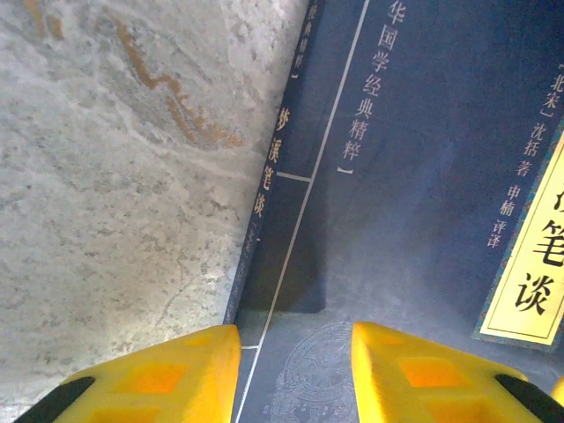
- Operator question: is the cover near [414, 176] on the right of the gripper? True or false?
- True
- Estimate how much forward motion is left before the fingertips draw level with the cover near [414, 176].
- 2.0 cm
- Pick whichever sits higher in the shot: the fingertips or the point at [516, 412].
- The fingertips
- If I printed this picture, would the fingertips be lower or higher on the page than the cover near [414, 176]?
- Lower
